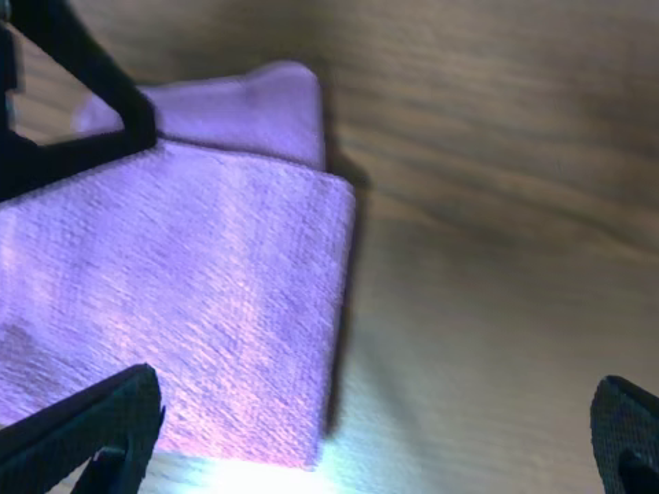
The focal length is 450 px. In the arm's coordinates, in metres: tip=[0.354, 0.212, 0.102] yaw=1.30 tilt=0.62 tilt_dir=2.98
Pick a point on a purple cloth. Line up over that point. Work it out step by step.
Purple cloth: pixel (165, 262)
Spot straight below the gripper: (393, 366)
Gap right in the picture ≈ -0.098 m
Gap up in the picture ≈ 0.044 m
Picture right, in the arm's axes = (cos(yaw), sin(yaw)) = (cos(1.30), sin(1.30)) = (0.267, 0.964)
Picture up, in the arm's axes = (-sin(yaw), cos(yaw)) = (-0.964, 0.267)
Move = gap right × picture right + gap up × picture up = -0.098 × (0.267, 0.964) + 0.044 × (-0.964, 0.267) = (-0.069, -0.083) m
New position = tip + move = (0.354, 0.212) + (-0.069, -0.083) = (0.285, 0.129) m
Distance to move = √((-0.069)² + (-0.083)²) = 0.108 m
Already lined up (within 0.02 m)? 0.108 ≥ 0.02, so no
